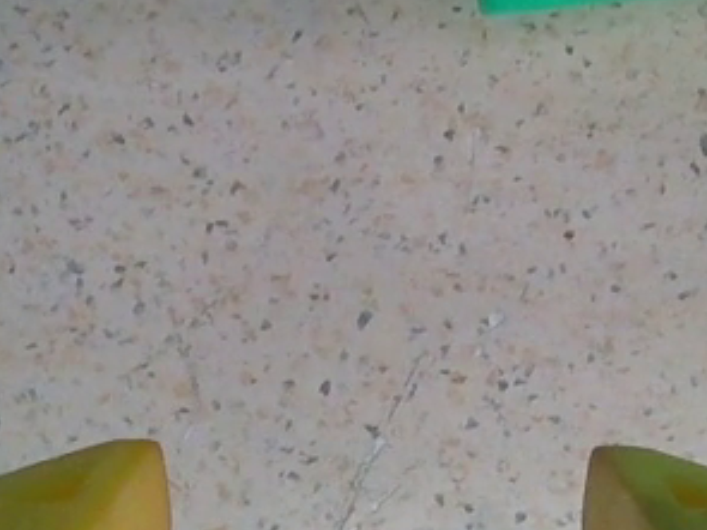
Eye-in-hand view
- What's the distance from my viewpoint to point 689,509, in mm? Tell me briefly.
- It's 77 millimeters away.
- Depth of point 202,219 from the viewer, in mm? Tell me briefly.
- The depth is 226 millimeters.
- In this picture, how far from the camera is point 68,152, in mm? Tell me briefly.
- Estimated at 223 millimeters.
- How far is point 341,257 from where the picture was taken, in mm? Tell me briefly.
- Roughly 228 millimeters from the viewpoint.
